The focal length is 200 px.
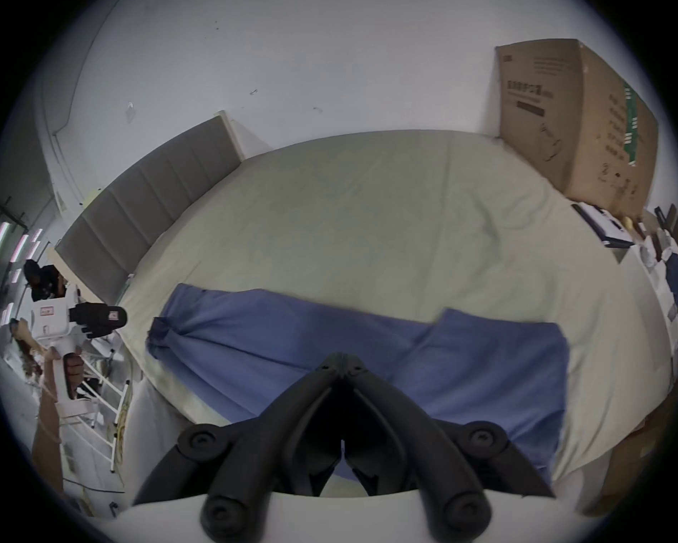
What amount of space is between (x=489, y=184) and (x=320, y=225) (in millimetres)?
414

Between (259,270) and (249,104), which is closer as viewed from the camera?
(259,270)

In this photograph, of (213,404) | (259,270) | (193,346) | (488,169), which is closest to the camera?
(213,404)

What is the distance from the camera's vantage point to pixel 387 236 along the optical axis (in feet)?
1.067

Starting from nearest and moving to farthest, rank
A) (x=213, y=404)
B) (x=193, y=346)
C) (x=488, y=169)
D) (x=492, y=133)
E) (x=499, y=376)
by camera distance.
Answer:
(x=499, y=376), (x=213, y=404), (x=193, y=346), (x=488, y=169), (x=492, y=133)

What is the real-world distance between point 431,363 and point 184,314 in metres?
0.402

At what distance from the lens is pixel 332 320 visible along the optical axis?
24.2 cm

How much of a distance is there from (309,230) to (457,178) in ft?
1.232

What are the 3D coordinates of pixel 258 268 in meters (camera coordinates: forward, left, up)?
(0.345, 0.143, 0.005)

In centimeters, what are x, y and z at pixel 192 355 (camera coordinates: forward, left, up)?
(23.5, 21.8, -12.5)

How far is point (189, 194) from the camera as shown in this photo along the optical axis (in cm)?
78.4

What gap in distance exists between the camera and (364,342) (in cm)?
21.5

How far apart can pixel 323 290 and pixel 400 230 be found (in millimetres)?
163

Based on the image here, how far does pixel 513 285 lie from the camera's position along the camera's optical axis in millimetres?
214

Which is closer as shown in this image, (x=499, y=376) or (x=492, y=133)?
(x=499, y=376)

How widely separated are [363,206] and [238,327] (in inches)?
12.44

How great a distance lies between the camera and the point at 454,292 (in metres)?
0.234

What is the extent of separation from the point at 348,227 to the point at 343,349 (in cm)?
22.0

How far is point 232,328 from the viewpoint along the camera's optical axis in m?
0.260

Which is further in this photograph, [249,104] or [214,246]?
[249,104]

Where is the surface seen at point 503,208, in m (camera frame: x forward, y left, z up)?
(0.312, -0.333, 0.128)

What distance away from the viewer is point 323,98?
77.4cm

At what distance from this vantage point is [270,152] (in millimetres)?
1024
